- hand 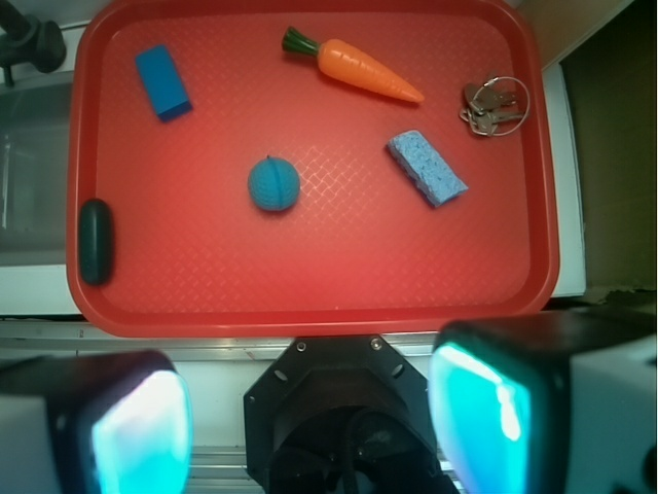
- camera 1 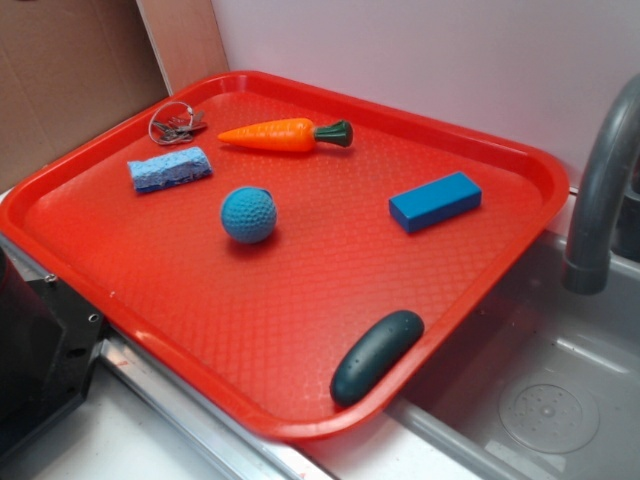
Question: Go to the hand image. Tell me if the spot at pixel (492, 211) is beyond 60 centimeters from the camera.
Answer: nope

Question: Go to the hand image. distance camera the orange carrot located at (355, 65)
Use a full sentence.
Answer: The depth of the orange carrot located at (355, 65) is 27.1 centimeters.

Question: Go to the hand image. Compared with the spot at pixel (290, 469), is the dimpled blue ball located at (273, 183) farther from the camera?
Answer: yep

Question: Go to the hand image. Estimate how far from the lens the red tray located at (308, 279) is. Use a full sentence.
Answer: The distance between the camera and the red tray located at (308, 279) comes out to 28.1 centimeters.

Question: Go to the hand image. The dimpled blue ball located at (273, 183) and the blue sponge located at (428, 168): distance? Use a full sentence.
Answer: The distance separating the dimpled blue ball located at (273, 183) and the blue sponge located at (428, 168) is roughly 12.3 centimeters.

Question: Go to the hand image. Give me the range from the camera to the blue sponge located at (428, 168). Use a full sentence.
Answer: The blue sponge located at (428, 168) appears at a camera distance of 26.8 centimeters.

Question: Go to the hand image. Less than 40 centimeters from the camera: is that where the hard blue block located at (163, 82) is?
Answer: yep

